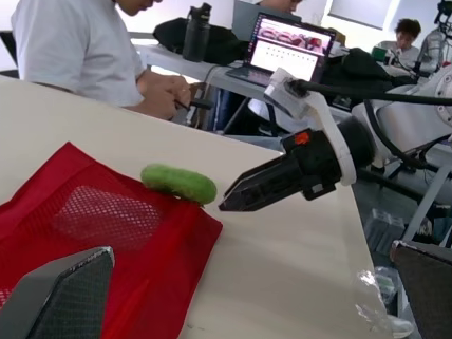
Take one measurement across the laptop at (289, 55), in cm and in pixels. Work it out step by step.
True span ~ 28.6 cm
Endpoints: (248, 45), (325, 65)
Span in pixels = sqrt((325 - 248)**2 + (65 - 45)**2) = 80 px
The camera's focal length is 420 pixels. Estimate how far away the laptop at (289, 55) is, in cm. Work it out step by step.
Distance = focal length * true span / span in pixels = 420 * 28.6 / 80 = 150.2 cm
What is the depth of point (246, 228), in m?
0.427
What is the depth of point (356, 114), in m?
0.367
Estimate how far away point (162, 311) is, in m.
0.278
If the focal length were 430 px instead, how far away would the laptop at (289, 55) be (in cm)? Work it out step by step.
Distance = focal length * true span / span in pixels = 430 * 28.6 / 80 = 153.7 cm
